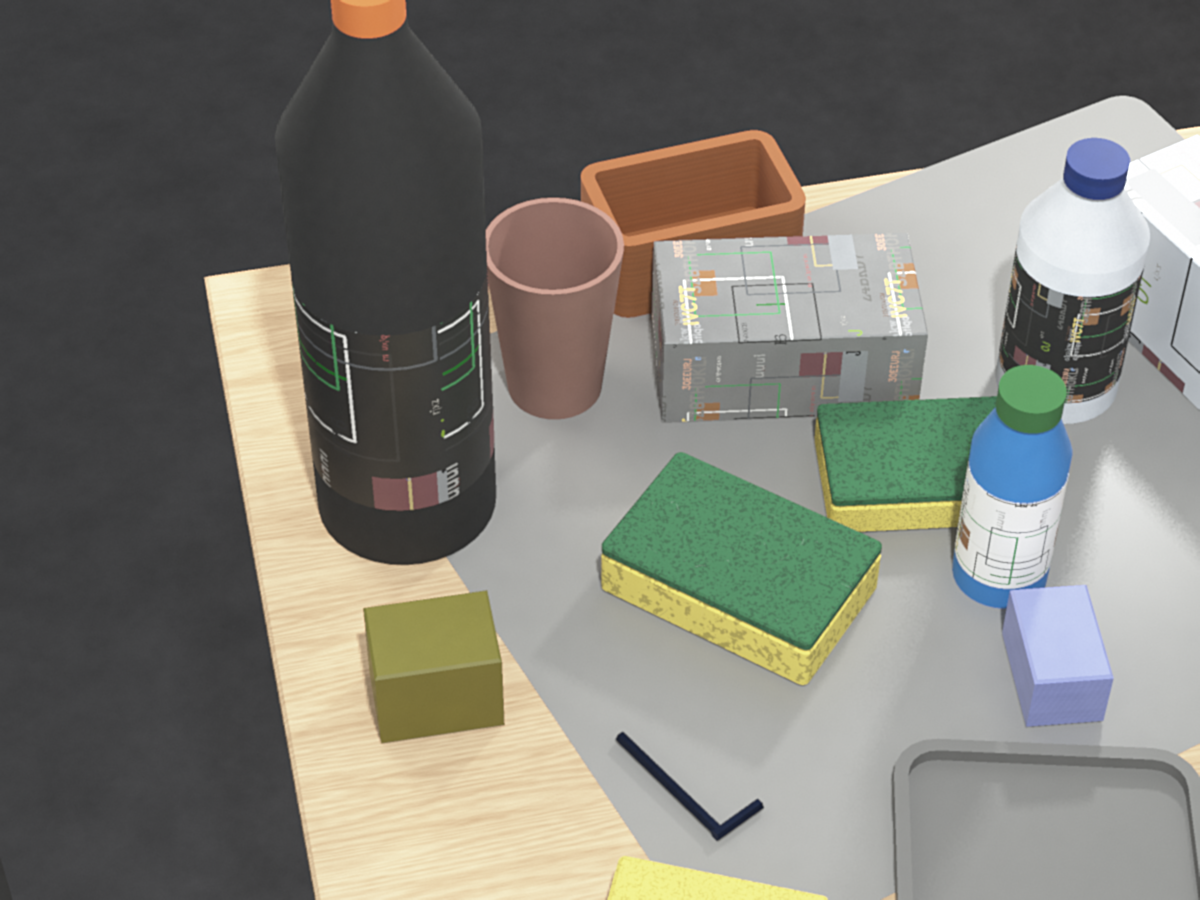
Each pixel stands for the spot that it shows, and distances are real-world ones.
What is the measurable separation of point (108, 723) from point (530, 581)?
1029mm

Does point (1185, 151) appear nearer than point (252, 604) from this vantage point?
Yes

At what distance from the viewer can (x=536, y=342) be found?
1.256 meters

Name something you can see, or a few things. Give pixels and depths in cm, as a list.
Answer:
- box [785, 325]: 126.9 cm
- block [1057, 655]: 115.8 cm

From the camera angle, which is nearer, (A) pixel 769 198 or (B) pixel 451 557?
(B) pixel 451 557

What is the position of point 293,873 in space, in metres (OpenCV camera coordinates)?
(-0.246, 0.340, 2.070)

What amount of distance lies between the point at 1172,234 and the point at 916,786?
12.63 inches

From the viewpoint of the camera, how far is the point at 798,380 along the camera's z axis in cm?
128.5

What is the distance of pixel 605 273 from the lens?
1235 millimetres

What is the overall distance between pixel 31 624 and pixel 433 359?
1196 millimetres

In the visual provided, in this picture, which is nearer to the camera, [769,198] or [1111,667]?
[1111,667]

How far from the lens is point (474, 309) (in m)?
1.144

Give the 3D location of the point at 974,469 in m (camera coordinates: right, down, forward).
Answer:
(0.170, 0.009, 1.172)

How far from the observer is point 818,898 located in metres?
1.075

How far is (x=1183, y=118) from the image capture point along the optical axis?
8.902ft

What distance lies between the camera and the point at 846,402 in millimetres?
1298

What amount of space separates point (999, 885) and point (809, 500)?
0.773 feet

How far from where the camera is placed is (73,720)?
7.132ft
